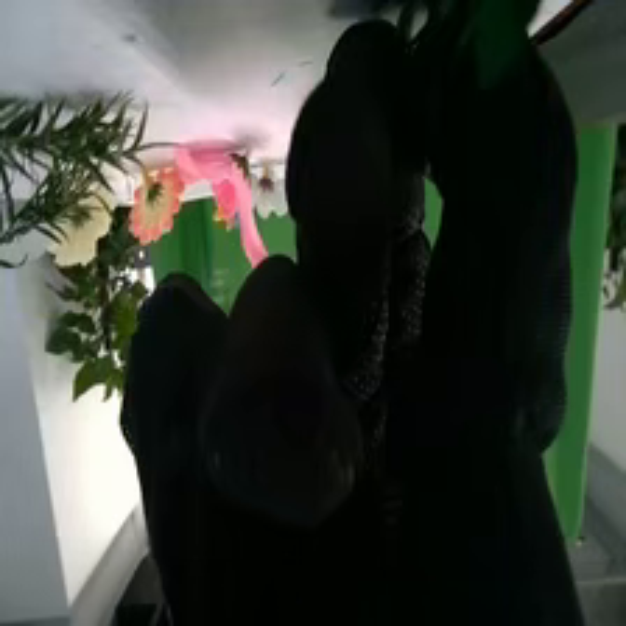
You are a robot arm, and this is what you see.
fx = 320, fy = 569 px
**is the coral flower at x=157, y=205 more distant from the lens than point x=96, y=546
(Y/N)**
N

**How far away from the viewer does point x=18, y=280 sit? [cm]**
About 213.4 cm

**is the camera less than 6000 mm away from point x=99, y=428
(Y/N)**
Y

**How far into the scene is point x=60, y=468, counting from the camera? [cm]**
About 235.2 cm

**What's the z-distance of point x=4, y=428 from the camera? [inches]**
About 86.5 in

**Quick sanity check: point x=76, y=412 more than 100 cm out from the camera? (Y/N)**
Y

